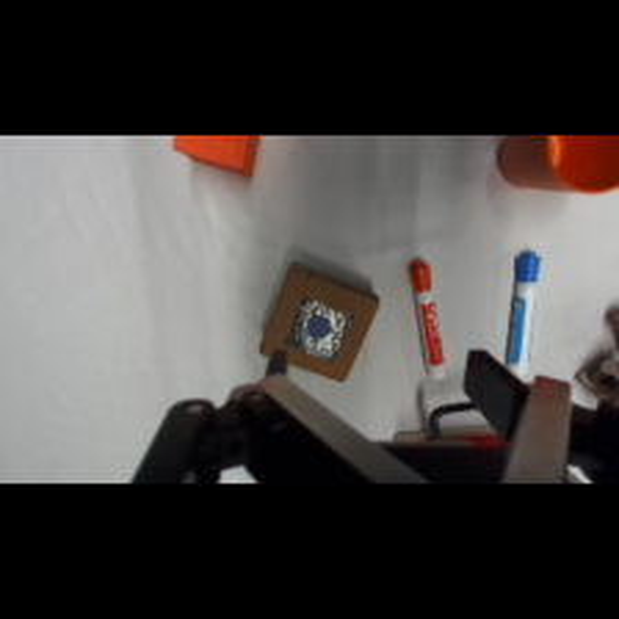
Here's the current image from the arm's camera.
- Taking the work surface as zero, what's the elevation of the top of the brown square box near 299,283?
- roughly 0.037 meters
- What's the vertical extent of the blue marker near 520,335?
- roughly 0.018 meters
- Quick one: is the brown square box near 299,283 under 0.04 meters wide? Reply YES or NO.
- NO
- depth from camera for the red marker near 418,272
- roughly 0.322 meters
